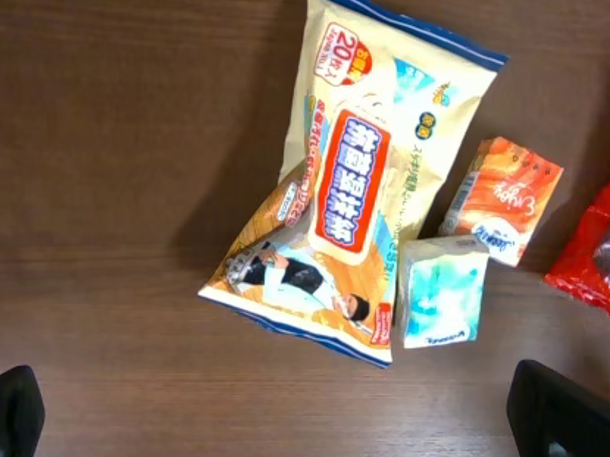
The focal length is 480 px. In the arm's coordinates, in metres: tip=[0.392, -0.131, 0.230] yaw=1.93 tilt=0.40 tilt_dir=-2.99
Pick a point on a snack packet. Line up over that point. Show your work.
Snack packet: pixel (393, 75)
Going straight down, the gripper lands at: (249, 255)
Error right in the picture ≈ 0.091 m
Error up in the picture ≈ 0.113 m
Picture right, in the arm's axes = (cos(yaw), sin(yaw)) = (cos(1.93), sin(1.93)) = (-0.352, 0.936)
Picture up, in the arm's axes = (-sin(yaw), cos(yaw)) = (-0.936, -0.352)
Move = error right · picture right + error up · picture up = 0.091 · (-0.352, 0.936) + 0.113 · (-0.936, -0.352) = (-0.138, 0.045) m
Goal = tip + move = (0.392, -0.131) + (-0.138, 0.045) = (0.254, -0.086) m
Length of the move = √((-0.138)² + 0.045²) = 0.145 m
Lined up before moving (within 0.02 m)? 0.145 ≥ 0.02, so no
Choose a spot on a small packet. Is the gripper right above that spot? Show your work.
Small packet: pixel (504, 193)
Going straight down, the gripper lands at: (249, 255)
Error right in the picture ≈ 0.171 m
Error up in the picture ≈ 0.039 m
Picture right, in the arm's axes = (cos(yaw), sin(yaw)) = (cos(1.93), sin(1.93)) = (-0.352, 0.936)
Picture up, in the arm's axes = (-sin(yaw), cos(yaw)) = (-0.936, -0.352)
Move = error right · picture right + error up · picture up = 0.171 · (-0.352, 0.936) + 0.039 · (-0.936, -0.352) = (-0.097, 0.146) m
Goal = tip + move = (0.392, -0.131) + (-0.097, 0.146) = (0.295, 0.015) m
Length of the move = √((-0.097)² + 0.146²) = 0.175 m
Lined up (within 0.02 m)? 0.175 ≥ 0.02, so no
